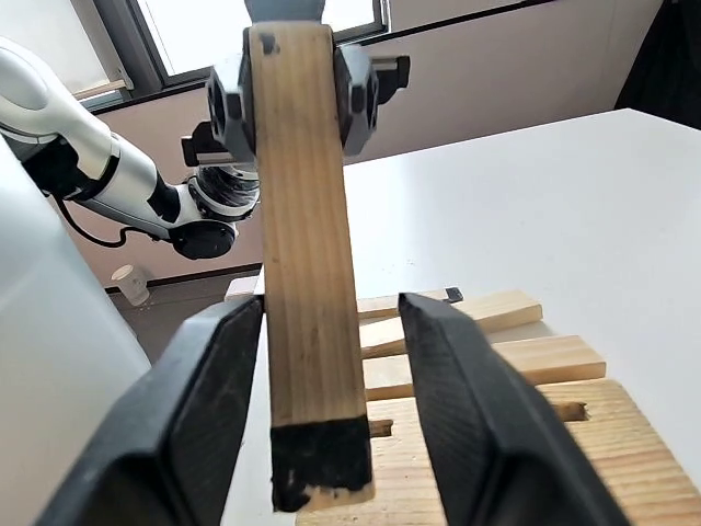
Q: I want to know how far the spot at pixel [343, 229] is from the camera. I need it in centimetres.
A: roughly 11.0 cm
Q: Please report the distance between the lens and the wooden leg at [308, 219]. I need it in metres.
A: roughly 0.110 m
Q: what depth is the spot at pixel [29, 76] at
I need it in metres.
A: roughly 0.262 m
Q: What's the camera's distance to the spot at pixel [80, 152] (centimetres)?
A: roughly 30.9 cm
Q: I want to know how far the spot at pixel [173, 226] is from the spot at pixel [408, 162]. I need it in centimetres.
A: roughly 51.3 cm
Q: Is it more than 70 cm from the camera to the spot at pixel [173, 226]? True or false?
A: false
